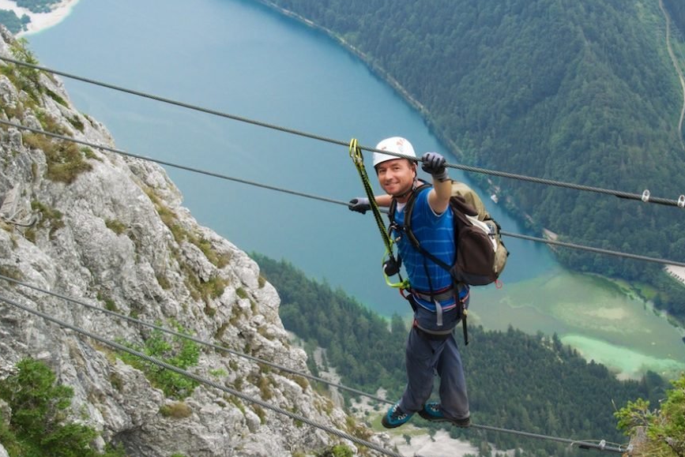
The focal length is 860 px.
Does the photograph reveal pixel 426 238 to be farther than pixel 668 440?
No

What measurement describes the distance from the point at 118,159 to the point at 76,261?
381 cm

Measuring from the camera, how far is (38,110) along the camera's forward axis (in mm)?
14362

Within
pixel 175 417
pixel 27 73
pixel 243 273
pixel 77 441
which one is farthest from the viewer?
pixel 243 273

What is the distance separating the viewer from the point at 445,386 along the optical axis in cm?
791

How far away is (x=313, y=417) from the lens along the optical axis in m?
16.2

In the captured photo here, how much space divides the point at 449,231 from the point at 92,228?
7799mm

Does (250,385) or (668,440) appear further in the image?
(250,385)

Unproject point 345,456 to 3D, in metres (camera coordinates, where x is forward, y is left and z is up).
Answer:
(14.88, -0.06, -3.95)

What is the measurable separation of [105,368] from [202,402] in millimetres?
1884

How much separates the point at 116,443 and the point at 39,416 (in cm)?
208

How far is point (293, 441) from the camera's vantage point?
48.5 feet

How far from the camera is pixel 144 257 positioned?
1397 cm

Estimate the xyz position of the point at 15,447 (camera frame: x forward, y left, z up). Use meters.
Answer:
(8.74, 3.31, -2.22)

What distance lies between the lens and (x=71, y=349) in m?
10.4

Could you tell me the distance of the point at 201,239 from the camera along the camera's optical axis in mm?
17263

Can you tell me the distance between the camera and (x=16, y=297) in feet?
31.3

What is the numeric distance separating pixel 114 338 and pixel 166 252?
98.2 inches

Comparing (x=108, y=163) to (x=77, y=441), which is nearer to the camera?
(x=77, y=441)

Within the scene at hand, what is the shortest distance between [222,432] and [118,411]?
1903 mm

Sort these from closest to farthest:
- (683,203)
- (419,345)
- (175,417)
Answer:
(683,203), (419,345), (175,417)

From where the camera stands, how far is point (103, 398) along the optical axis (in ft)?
35.5

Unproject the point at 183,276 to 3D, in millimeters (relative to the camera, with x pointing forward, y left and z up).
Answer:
(15098, 2782, -845)
